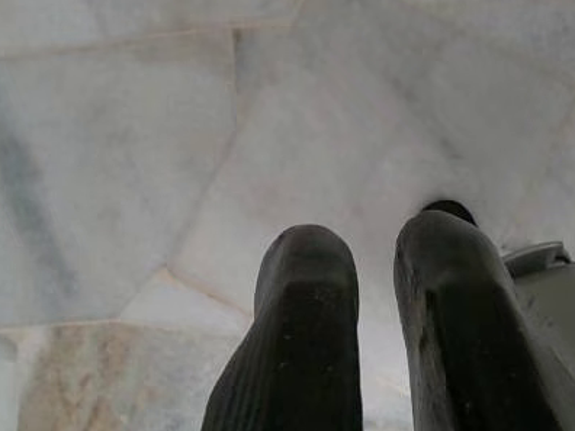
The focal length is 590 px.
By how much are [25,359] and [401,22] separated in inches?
23.63

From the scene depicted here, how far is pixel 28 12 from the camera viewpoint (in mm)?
739

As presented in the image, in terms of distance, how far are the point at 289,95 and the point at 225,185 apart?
12.7 cm

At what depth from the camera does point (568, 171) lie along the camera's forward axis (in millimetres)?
620

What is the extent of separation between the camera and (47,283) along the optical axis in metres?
0.732

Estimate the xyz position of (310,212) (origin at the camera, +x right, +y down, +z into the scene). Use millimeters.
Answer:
(26, -3, 671)

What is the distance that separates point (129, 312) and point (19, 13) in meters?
0.388

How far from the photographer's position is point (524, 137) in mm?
628

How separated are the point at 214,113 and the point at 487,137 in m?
0.312

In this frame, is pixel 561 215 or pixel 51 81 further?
pixel 51 81

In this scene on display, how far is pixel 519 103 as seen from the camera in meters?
0.628

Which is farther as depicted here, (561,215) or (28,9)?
(28,9)

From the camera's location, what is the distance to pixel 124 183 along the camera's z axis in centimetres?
71.4

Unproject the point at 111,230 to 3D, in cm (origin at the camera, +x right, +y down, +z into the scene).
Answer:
(-20.9, 1.8, 71.7)

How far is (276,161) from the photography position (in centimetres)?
67.8

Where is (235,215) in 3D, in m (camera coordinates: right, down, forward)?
(-0.059, 0.000, 0.688)

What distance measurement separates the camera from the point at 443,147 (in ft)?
2.108

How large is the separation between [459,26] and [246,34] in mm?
242

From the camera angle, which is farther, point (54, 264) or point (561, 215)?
point (54, 264)

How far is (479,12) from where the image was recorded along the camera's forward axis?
63.4 cm

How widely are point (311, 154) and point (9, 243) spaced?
387 millimetres
